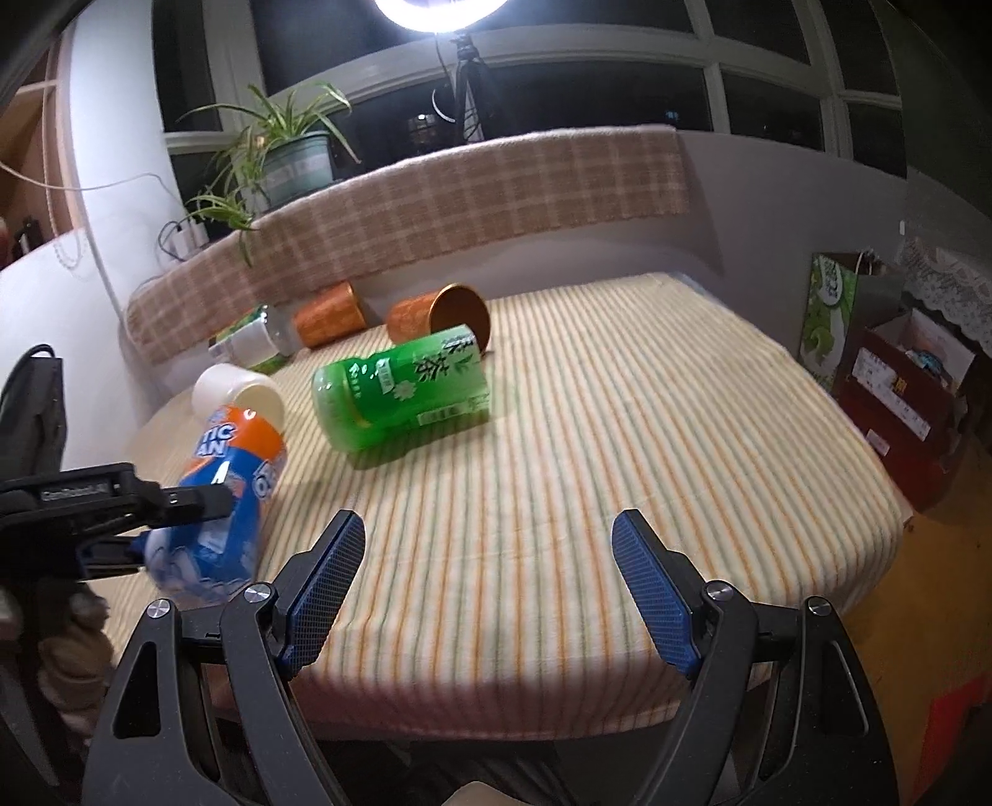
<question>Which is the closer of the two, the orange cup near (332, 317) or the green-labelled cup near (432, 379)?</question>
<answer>The green-labelled cup.</answer>
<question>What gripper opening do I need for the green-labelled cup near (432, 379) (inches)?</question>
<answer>About 2.2 in.</answer>
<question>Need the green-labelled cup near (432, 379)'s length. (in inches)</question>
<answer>About 4.4 in.</answer>
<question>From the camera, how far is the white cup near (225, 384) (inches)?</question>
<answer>About 10.5 in.</answer>
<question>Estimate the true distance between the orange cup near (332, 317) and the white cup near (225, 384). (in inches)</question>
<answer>About 7.4 in.</answer>
